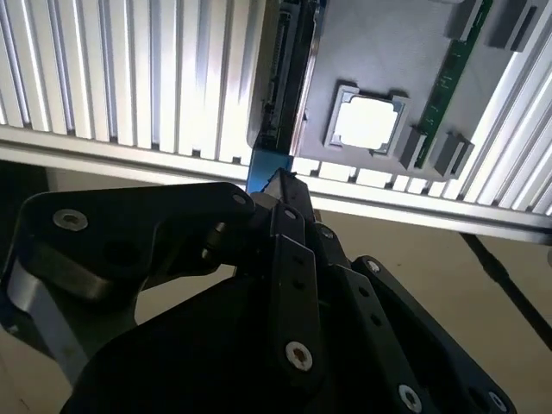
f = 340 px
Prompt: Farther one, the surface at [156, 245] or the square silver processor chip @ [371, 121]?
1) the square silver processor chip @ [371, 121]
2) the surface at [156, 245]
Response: 1

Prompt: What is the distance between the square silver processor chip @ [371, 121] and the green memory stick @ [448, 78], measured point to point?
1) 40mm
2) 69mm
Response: 2

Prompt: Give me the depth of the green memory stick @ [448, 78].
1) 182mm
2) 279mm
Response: 2

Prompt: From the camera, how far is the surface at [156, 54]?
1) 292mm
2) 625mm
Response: 1

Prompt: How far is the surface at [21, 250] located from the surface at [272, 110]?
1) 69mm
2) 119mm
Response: 2

